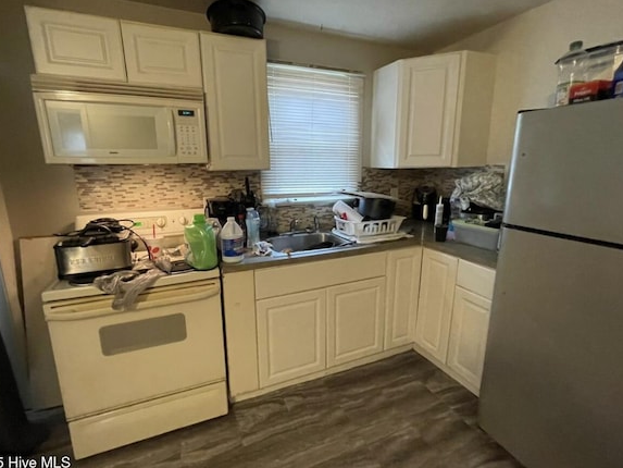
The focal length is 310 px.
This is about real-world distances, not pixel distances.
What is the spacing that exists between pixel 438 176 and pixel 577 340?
5.31ft

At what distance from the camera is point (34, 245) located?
5.06 ft

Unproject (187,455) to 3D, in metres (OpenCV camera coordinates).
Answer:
(-0.59, 1.04, 1.47)

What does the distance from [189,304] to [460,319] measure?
58.3 inches

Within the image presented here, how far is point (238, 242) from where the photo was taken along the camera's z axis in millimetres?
1579

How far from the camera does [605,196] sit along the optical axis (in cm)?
101

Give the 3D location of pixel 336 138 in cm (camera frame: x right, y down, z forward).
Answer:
(19, -73, 231)

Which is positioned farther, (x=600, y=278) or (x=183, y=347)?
(x=183, y=347)

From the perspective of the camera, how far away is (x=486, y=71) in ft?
6.36

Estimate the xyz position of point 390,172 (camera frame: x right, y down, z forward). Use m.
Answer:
(0.66, -0.52, 2.55)

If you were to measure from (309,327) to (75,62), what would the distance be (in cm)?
173

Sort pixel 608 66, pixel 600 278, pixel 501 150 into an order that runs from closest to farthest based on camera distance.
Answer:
pixel 600 278 → pixel 608 66 → pixel 501 150

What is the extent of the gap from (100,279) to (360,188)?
1828mm

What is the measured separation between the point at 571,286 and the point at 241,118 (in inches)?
65.2

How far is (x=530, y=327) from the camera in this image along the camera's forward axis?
1.28m

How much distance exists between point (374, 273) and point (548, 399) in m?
0.95

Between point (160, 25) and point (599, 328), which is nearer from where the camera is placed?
point (599, 328)

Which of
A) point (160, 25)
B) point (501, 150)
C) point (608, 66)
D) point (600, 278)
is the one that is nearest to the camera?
point (600, 278)

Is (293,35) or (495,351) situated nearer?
(495,351)

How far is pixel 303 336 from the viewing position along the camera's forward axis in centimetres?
181

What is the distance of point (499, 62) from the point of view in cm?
194

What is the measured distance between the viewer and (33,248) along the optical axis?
5.05 feet

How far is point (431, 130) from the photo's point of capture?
2.02 metres
